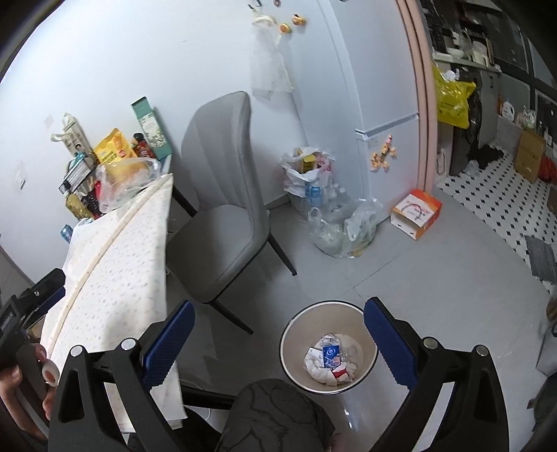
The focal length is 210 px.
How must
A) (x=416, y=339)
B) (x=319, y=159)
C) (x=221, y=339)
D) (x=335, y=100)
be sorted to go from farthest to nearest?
(x=319, y=159), (x=221, y=339), (x=335, y=100), (x=416, y=339)

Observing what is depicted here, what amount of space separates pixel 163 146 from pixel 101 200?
0.56 metres

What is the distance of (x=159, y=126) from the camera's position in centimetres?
88.1

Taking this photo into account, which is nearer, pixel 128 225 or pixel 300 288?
pixel 128 225

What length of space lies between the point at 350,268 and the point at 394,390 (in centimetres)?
63.4

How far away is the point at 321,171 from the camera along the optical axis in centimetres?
107.0

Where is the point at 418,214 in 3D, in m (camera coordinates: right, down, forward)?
(0.748, -0.128, 0.958)

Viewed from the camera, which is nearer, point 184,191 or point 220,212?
point 220,212

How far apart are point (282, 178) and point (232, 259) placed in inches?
32.20

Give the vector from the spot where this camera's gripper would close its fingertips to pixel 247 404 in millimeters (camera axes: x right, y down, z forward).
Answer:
(-58, 272, 177)

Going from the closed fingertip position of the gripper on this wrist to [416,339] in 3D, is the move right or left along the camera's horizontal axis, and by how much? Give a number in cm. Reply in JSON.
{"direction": "right", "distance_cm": 5.6}

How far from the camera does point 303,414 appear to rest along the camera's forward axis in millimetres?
295

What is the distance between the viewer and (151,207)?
1.703 feet

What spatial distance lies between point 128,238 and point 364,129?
89.1cm

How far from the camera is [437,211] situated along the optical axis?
0.94 m

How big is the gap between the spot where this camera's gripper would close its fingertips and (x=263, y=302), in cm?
98.1

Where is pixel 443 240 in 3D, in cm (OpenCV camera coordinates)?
(90.3, 0.9, 91.8)

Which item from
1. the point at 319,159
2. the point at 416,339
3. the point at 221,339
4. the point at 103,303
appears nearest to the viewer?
the point at 416,339

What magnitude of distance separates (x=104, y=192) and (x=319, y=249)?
1045 millimetres

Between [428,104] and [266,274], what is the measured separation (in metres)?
1.26

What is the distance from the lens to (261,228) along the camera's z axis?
0.75 meters

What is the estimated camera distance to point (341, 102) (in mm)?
726

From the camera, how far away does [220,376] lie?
33.47 inches

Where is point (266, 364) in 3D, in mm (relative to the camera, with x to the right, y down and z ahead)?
(-52, 562, 840)

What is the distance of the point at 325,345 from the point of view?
63.1 cm

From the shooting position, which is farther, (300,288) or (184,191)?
(184,191)

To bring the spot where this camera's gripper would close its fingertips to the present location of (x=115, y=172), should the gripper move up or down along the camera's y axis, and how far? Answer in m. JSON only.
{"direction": "up", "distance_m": 0.243}
